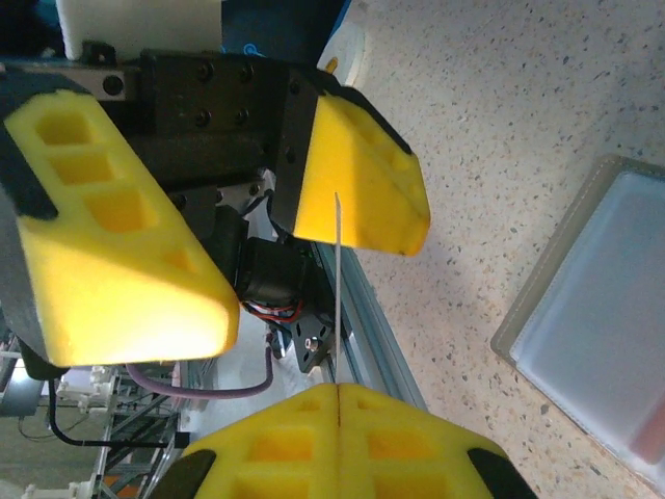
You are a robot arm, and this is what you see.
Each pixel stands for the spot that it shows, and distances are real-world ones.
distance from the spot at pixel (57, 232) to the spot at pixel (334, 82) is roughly 5 in
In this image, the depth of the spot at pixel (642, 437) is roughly 6 in.
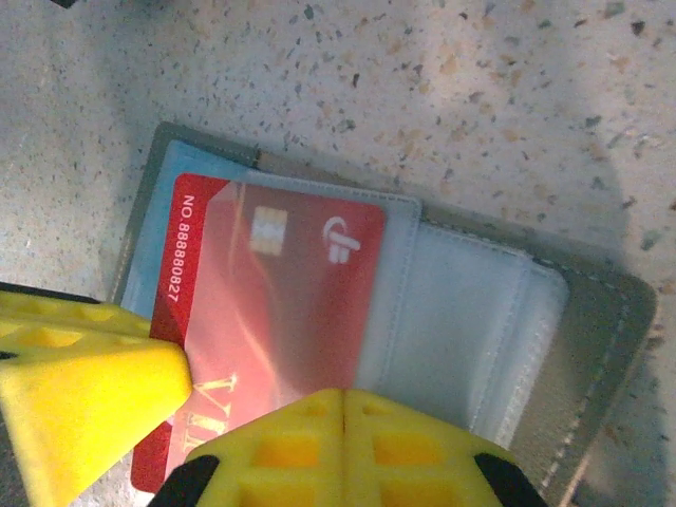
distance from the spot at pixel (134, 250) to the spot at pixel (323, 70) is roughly 4 in
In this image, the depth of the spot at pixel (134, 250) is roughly 7 in.
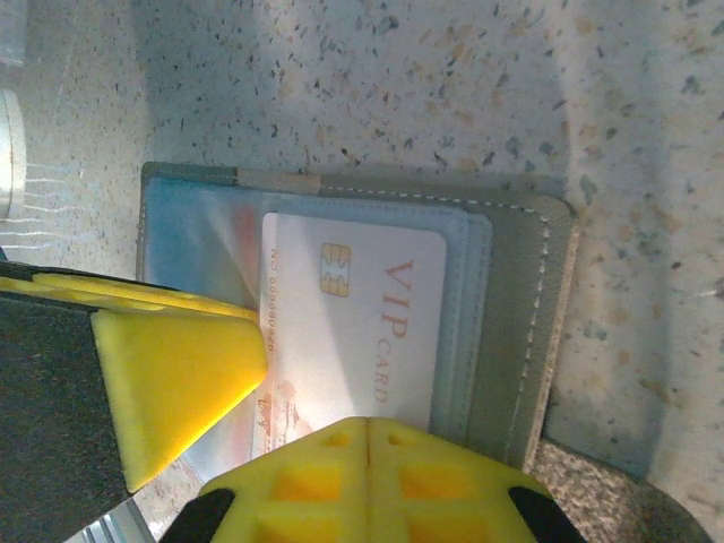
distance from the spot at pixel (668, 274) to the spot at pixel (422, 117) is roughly 2 in
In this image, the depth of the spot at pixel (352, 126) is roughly 4 in.
